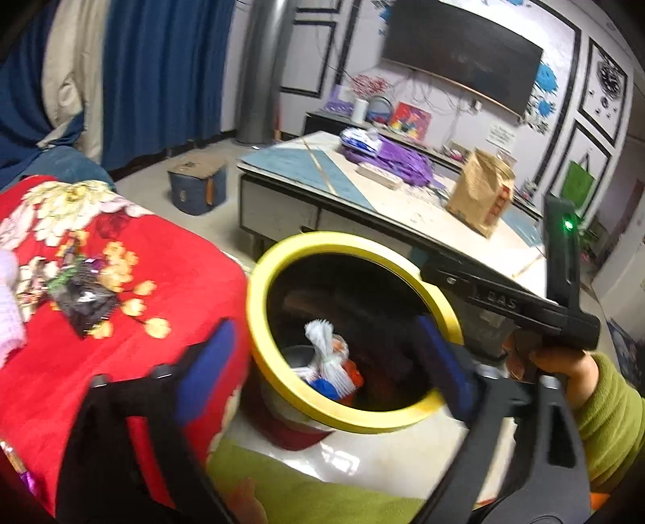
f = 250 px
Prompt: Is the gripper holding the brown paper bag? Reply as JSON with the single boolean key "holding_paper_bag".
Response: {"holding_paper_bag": false}

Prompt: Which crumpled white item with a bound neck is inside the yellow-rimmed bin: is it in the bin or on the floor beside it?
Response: In the bin

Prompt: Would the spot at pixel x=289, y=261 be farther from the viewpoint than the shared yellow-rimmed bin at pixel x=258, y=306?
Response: Yes

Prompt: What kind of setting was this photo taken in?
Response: A room indoors, likely a home

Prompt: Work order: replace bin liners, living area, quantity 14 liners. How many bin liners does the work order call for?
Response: The work order calls for 14 liners.

